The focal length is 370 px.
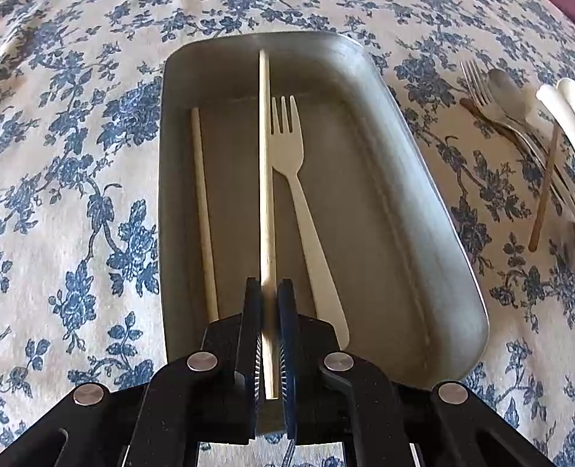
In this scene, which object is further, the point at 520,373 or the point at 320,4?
the point at 320,4

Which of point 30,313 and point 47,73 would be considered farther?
point 47,73

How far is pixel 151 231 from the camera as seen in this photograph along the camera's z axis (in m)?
0.197

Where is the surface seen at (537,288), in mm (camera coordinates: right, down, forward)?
(159, 39, 193)

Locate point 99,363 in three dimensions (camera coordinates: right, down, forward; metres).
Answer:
(-0.094, 0.068, 0.161)

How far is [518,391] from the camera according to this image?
0.163 metres

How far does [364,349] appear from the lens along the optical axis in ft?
0.578

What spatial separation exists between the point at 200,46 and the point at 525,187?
0.804 ft

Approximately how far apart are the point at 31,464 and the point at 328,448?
138mm

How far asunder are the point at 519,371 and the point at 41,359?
0.862ft

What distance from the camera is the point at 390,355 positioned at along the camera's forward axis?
17.5cm

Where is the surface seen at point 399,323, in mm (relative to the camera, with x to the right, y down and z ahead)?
(59, 48, 183)

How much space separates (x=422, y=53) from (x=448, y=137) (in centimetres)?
10.7

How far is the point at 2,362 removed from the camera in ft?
0.497

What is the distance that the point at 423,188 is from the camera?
16.5 centimetres

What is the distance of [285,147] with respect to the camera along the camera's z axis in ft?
0.721

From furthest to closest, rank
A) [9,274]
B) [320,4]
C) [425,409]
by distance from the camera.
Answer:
1. [320,4]
2. [9,274]
3. [425,409]

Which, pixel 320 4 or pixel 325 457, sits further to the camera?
pixel 320 4

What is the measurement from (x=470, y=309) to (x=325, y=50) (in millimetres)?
177

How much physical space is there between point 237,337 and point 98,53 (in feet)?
1.002

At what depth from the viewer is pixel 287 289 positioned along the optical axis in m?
0.115

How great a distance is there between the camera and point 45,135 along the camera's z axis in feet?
0.744

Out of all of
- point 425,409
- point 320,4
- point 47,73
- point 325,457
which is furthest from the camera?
point 320,4
